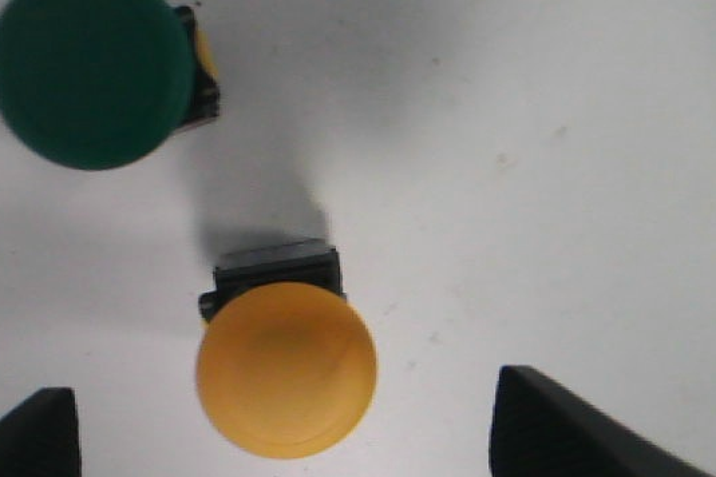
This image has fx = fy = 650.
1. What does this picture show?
Two round-capped parts, one orange and one green, sit on a pale, slightly marked surface, with dark gripper fingers at the lower edges.
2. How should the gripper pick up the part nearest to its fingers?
Grip its sides gently, without pressing the top.
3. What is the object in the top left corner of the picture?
It is a round green cap on a small black part, like a push button.
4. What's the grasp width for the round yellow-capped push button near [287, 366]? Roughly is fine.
0.04 m
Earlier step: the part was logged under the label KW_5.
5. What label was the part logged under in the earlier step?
The part was logged under the label KW_5.
